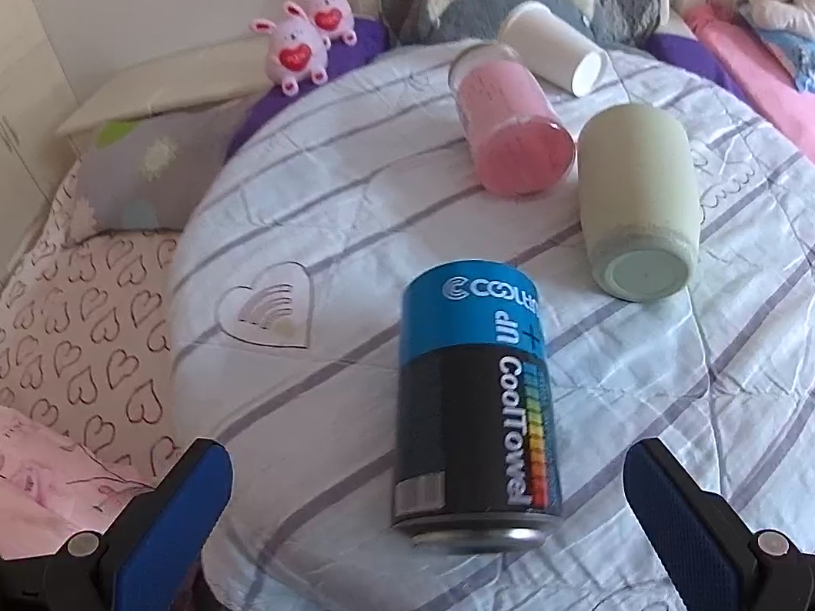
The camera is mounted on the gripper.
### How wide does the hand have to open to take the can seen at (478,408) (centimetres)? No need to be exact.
Around 6cm across.

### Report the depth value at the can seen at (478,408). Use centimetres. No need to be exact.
It's 16cm away.

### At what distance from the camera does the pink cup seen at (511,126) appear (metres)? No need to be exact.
0.27m.

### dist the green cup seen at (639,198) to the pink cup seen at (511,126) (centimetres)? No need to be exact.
Approximately 9cm.

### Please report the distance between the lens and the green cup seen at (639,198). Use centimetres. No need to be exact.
That's 22cm.

